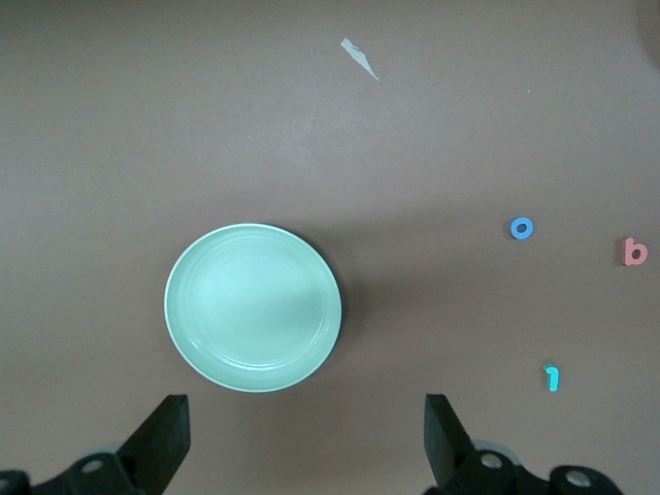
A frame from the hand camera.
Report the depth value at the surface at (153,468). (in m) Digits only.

0.12

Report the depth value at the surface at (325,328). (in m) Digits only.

0.46

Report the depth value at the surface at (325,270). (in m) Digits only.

0.44

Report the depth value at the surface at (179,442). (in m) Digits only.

0.14

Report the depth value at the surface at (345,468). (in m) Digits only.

0.51

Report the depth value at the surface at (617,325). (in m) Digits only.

0.47

